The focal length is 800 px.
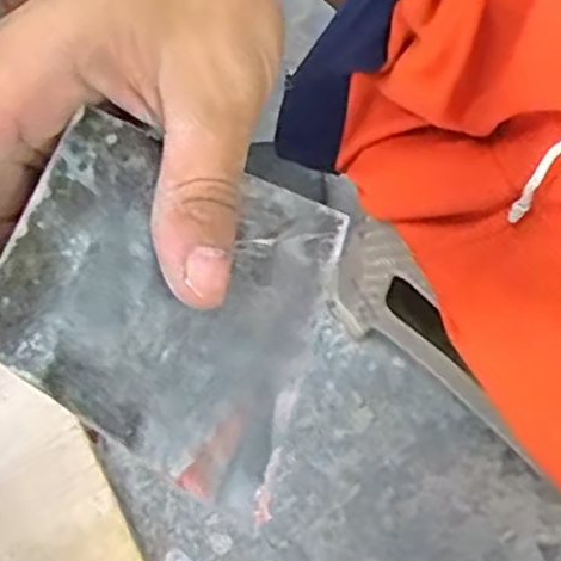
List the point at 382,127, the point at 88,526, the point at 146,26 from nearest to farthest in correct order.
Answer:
the point at 146,26
the point at 382,127
the point at 88,526

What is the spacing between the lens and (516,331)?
0.42 meters

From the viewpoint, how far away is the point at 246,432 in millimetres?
241

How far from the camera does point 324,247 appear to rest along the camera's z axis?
0.27 meters

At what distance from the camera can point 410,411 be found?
593 mm

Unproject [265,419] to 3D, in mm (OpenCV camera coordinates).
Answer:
(-4, 41, 246)

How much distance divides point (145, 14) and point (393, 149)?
0.27m

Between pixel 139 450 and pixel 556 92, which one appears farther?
pixel 556 92

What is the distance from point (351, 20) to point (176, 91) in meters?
0.21

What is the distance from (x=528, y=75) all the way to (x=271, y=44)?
16.6cm

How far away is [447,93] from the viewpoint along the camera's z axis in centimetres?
40.6

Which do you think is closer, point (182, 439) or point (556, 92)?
point (182, 439)

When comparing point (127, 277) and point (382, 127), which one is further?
point (382, 127)

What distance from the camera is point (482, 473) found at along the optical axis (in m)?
0.57

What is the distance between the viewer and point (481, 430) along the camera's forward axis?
23.14 inches

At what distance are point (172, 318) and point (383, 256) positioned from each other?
288 mm

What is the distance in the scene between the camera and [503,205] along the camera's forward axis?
1.280 feet

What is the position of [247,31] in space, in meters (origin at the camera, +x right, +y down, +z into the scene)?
(-0.009, -0.071, 0.225)

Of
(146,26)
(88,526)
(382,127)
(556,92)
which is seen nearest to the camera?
(146,26)

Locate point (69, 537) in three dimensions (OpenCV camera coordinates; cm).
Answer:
(-13.1, 15.9, 51.7)

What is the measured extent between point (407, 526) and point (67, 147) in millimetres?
414

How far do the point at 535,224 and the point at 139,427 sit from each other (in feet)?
0.78

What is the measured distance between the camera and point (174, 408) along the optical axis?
0.23 m
